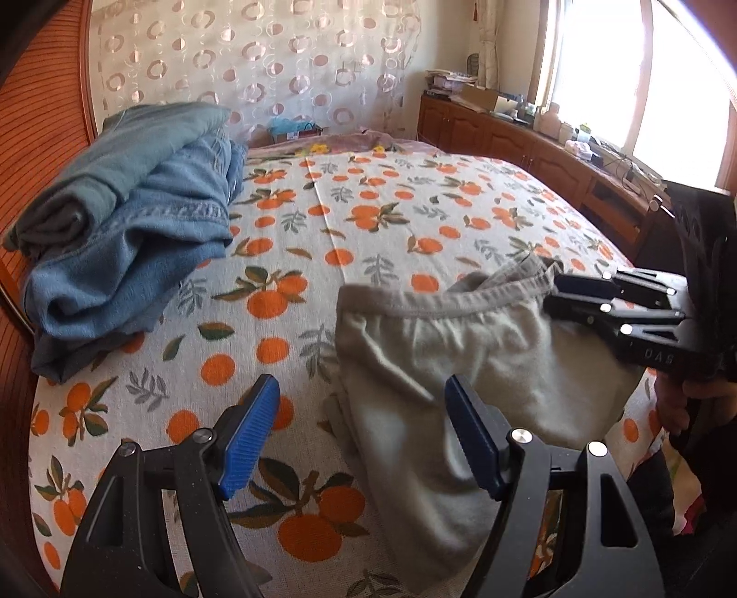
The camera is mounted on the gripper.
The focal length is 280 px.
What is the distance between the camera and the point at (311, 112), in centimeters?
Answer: Around 159.6 centimeters.
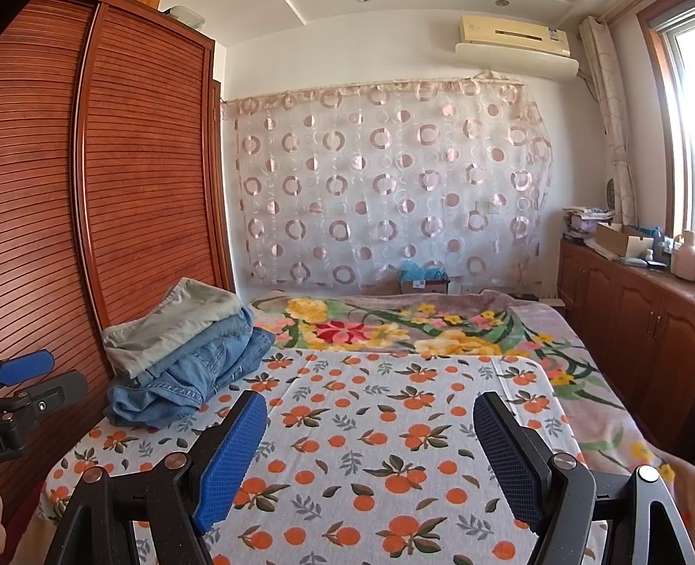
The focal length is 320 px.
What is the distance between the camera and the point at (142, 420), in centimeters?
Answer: Around 34.8 centimeters.
